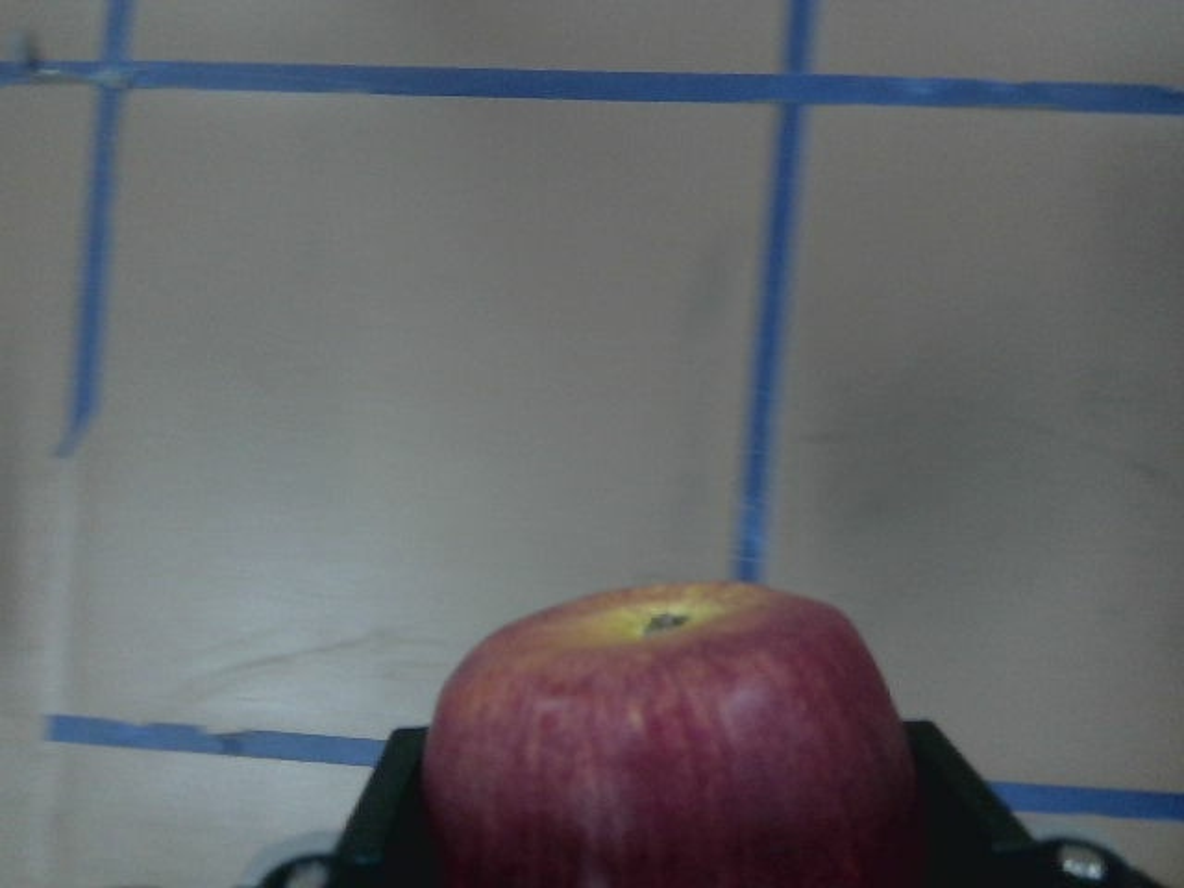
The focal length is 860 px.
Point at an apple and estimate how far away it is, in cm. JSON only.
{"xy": [685, 735], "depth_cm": 12.5}
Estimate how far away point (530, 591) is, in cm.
30.1
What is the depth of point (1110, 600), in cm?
29.0
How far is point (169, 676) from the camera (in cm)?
31.0
